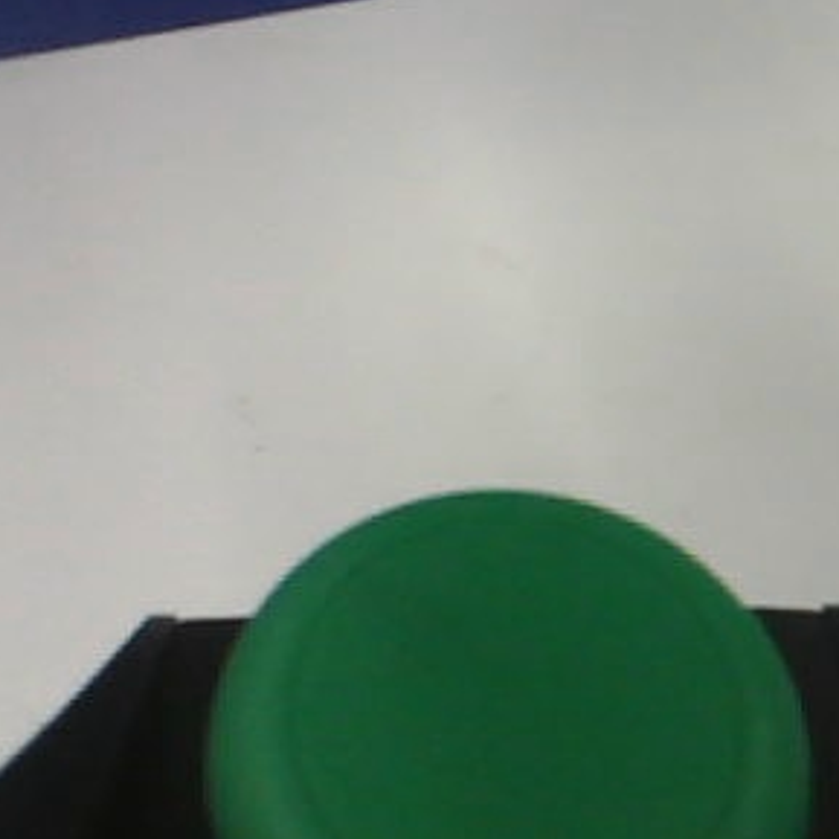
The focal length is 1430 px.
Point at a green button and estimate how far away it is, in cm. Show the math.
Location: (512, 770)
Endpoints: (217, 715), (803, 832)
Size in the image = sqrt((803 - 217)^2 + (832 - 715)^2) = 598 px
Actual size: about 3.5 cm
Depth = focal length * actual size / size in the image = 1430 * 3.5 / 598 = 8.4 cm
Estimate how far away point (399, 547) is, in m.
0.099
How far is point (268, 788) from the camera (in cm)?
8.2
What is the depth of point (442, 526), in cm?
10.0
